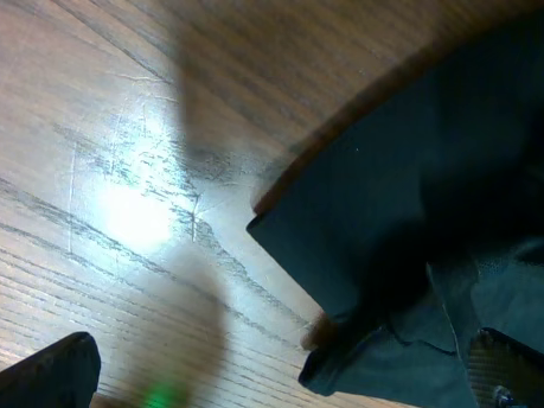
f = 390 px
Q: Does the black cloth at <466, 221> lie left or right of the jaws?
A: right
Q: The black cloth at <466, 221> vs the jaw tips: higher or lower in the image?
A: higher
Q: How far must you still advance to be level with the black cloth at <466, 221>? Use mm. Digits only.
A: 86
